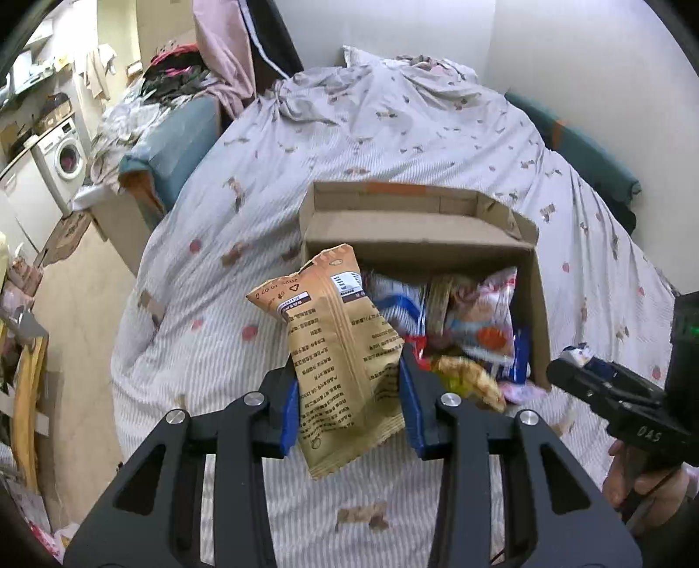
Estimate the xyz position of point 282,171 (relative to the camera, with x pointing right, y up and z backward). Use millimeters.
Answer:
(-154, 246, -558)

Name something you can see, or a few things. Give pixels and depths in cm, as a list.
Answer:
- open brown cardboard box (535,280): 27.7 cm

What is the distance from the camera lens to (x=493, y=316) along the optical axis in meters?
0.267

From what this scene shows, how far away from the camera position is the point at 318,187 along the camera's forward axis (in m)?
0.409

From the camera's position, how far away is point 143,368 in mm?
298

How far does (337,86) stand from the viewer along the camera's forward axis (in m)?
0.908

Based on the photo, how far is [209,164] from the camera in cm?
48.2

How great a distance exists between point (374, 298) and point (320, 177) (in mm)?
343

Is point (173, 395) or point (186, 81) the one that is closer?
point (173, 395)

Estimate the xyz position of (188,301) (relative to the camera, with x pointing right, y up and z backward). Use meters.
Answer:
(-0.251, -0.032, -0.362)

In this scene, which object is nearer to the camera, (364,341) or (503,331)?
(364,341)

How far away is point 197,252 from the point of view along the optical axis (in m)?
0.390

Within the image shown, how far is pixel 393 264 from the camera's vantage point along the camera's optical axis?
0.326 metres

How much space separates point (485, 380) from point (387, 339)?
0.194 metres

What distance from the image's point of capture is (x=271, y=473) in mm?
230

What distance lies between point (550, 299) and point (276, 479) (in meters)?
0.505

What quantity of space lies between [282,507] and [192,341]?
252mm

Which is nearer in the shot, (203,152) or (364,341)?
(364,341)
